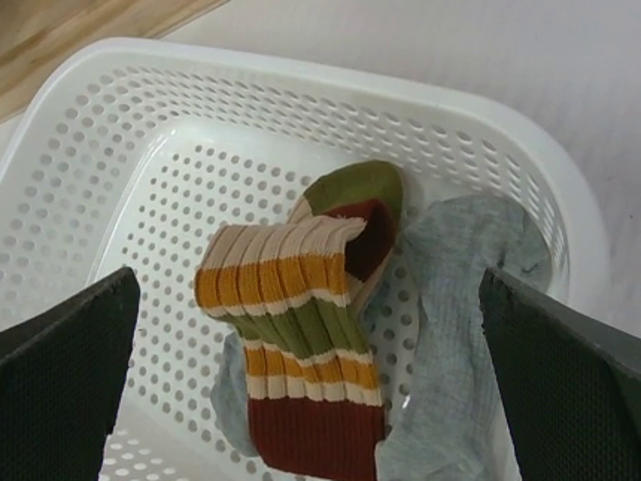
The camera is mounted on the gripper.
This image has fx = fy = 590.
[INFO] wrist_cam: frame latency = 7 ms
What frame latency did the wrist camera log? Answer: The log gives a frame latency of 7 ms.
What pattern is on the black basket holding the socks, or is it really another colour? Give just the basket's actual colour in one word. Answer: White
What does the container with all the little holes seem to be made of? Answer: It seems to be made of plastic.
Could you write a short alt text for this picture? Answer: A multicoloured striped sock lies beside plain grey fabric in a perforated white basket, with dark gripper jaws on either side.
Say the depth of the point near (453, 335). (in millimetres) Answer: Its depth is about 265 millimetres.
